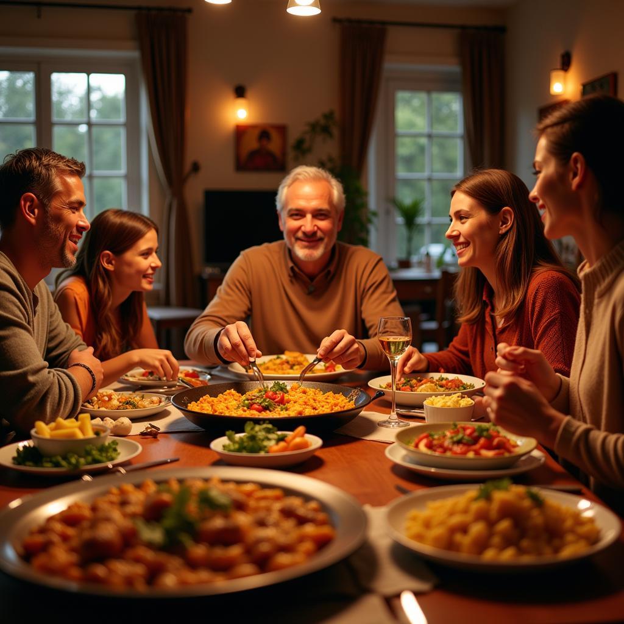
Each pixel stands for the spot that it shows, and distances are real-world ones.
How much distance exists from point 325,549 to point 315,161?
5.98m

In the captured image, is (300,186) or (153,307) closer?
(300,186)

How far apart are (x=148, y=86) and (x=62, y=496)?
5.67m

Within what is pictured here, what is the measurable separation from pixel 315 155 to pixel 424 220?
1.29 meters

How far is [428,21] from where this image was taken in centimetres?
667

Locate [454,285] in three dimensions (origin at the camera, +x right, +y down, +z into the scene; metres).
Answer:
(0.50, -0.09, 2.46)

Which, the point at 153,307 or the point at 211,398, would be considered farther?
the point at 153,307

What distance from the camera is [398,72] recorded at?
6.89 m

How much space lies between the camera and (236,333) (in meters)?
2.04

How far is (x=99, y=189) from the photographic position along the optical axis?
6469 millimetres

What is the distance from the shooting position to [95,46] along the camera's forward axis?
6129mm

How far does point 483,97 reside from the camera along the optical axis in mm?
6816

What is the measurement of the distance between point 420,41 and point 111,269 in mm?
4964

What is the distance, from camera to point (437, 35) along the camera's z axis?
265 inches

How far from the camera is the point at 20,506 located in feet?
3.25

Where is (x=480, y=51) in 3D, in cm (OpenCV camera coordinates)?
(162, -251, 676)

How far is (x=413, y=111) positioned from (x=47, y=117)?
11.4 feet

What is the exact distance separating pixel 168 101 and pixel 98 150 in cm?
83

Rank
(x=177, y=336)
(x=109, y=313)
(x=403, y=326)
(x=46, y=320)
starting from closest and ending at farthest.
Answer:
(x=403, y=326)
(x=46, y=320)
(x=109, y=313)
(x=177, y=336)

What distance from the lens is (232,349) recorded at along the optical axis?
81.7 inches

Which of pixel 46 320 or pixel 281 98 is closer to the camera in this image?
pixel 46 320

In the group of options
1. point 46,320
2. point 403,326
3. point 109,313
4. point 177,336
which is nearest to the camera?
point 403,326

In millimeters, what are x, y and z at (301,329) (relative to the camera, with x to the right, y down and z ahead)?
(-44, 72, 2912)
